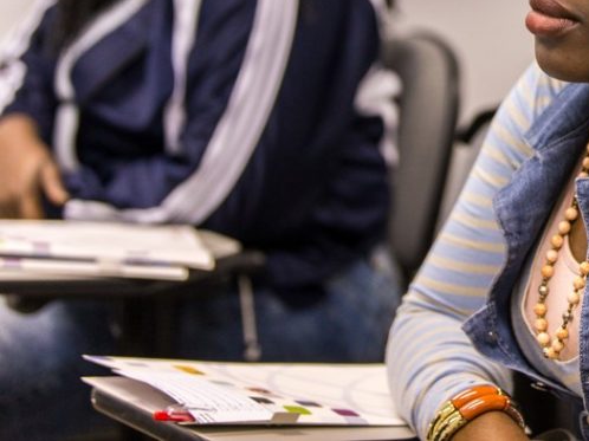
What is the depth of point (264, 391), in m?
2.19
